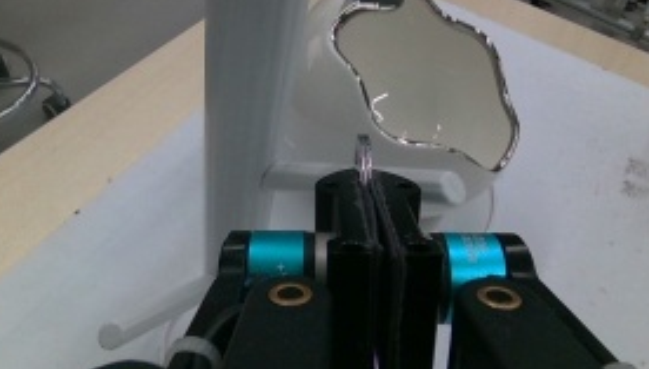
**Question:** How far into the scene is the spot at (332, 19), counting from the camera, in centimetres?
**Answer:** 23.2

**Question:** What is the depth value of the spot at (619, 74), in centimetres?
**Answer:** 52.0

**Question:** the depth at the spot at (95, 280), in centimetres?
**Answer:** 23.9

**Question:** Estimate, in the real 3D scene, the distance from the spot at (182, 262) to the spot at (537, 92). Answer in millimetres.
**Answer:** 329

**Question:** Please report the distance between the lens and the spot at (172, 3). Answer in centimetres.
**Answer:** 159.0

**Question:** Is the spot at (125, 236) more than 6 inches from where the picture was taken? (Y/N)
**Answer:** Y

